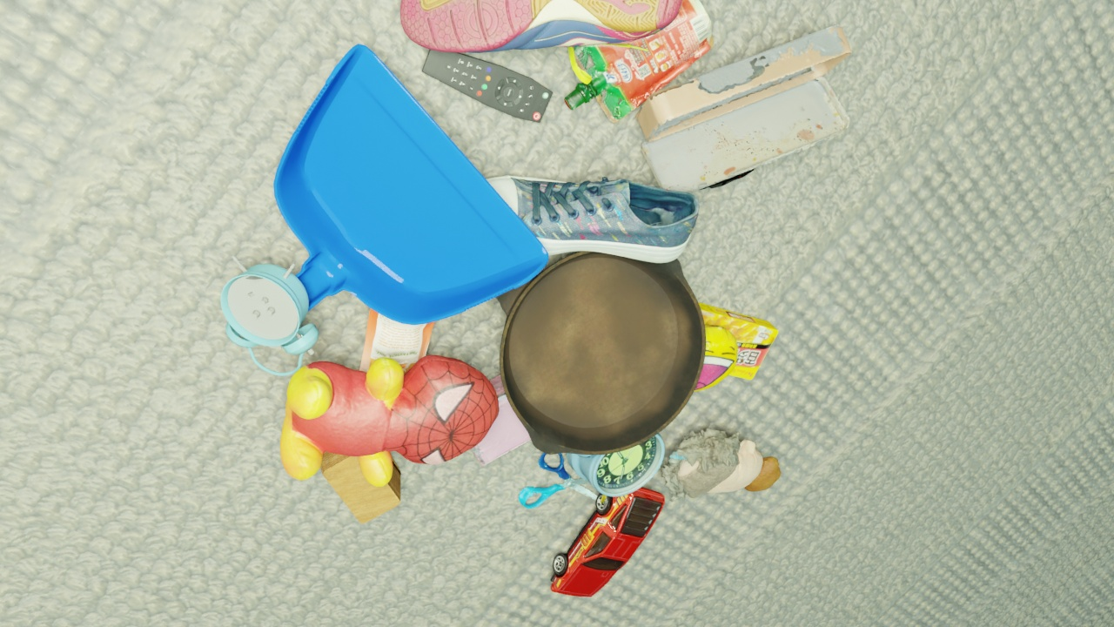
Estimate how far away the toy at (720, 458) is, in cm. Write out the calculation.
Edge pixels: (661, 472), (778, 461)
Real size across the view ≈ 15.4 cm
Apparent size = √((778 − 661)² + (472 − 461)²) = 118 px
Focal length ≈ 800 px
Depth = focal length × real size ÷ apparent size = 800 × 15.4 ÷ 118 = 104.4 cm
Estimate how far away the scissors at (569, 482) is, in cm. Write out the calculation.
Edge pixels: (519, 503), (595, 492)
Real size across the view ≈ 9.7 cm
Apparent size = √((595 − 519)² + (503 − 492)²) = 77 px
Depth = focal length × real size ÷ apparent size = 800 × 9.7 ÷ 77 = 100.8 cm
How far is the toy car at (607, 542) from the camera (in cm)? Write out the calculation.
Edge pixels: (645, 488), (566, 594)
Real size across the view ≈ 17.6 cm
Apparent size = √((645 − 566)² + (594 − 488)²) = 132 px
Depth = focal length × real size ÷ apparent size = 800 × 17.6 ÷ 132 = 106.7 cm
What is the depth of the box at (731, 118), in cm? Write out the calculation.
Edge pixels: (643, 144), (848, 55)
Real size across the view ≈ 22.2 cm
Apparent size = √((848 − 643)² + (144 − 55)²) = 223 px
Depth = focal length × real size ÷ apparent size = 800 × 22.2 ÷ 223 = 79.6 cm
